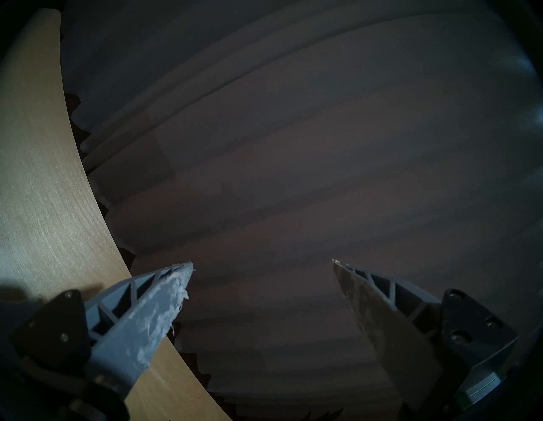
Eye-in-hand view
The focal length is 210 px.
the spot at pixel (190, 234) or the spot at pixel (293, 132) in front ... spot at pixel (293, 132)
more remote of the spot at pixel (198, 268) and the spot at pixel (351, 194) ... spot at pixel (198, 268)
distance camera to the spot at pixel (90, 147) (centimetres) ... 83.2
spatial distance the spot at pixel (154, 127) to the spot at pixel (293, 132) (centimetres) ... 52.4
